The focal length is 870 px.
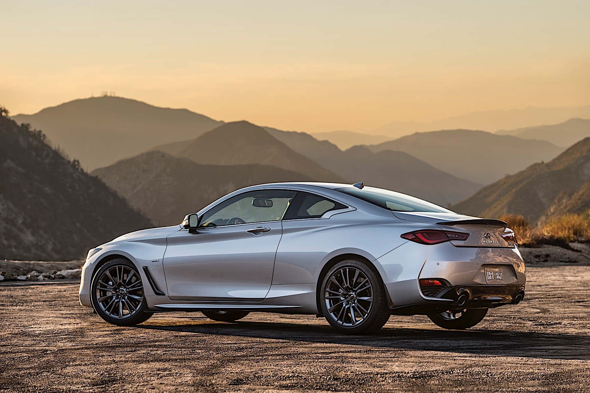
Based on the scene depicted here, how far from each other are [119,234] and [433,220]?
6143 cm

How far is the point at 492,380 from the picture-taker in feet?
21.8

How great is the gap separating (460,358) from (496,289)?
1.72 metres

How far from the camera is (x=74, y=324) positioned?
10891 millimetres

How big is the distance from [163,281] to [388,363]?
13.2ft

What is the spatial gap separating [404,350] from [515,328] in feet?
8.92

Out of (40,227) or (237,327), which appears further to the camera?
(40,227)

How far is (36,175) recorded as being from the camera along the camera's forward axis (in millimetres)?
67625

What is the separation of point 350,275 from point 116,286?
10.8 ft

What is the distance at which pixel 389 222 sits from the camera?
927 cm

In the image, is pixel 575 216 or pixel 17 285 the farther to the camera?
pixel 575 216

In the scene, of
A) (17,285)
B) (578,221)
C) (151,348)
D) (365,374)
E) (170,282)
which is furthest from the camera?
(578,221)

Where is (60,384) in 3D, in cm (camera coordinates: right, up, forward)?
(-181, -145, 667)

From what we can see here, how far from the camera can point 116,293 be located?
35.8ft

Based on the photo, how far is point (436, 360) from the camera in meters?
7.53

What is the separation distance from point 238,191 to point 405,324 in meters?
2.76

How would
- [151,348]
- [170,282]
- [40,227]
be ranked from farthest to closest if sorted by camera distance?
1. [40,227]
2. [170,282]
3. [151,348]

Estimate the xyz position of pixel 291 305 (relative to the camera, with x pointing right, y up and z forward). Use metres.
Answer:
(-0.04, -1.22, 9.63)

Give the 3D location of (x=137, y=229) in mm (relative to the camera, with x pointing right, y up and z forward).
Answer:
(-13491, -2795, 74375)

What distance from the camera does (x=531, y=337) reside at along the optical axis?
9.32 meters

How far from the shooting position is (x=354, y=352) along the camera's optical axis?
8.00 m

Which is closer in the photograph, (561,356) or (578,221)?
(561,356)

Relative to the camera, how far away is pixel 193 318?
1199cm
